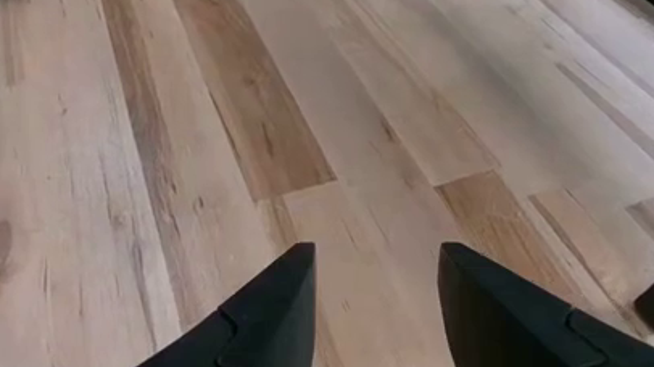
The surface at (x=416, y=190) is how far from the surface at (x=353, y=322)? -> around 0.079 meters
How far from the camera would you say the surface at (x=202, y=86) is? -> around 0.295 meters
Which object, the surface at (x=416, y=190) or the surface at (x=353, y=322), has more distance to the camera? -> the surface at (x=416, y=190)
